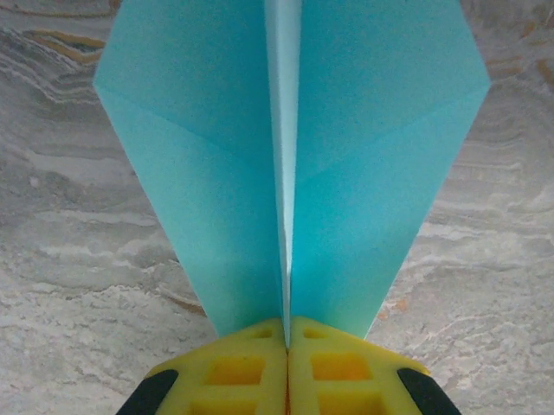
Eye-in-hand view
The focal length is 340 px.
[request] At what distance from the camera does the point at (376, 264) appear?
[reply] about 7.9 centimetres
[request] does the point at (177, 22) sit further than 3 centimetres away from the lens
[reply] yes
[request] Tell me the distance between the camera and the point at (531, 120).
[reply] about 10.7 centimetres
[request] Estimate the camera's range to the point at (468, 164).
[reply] about 10.7 centimetres
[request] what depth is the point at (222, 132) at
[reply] about 6.2 centimetres
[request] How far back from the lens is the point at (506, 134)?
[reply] about 10.7 centimetres
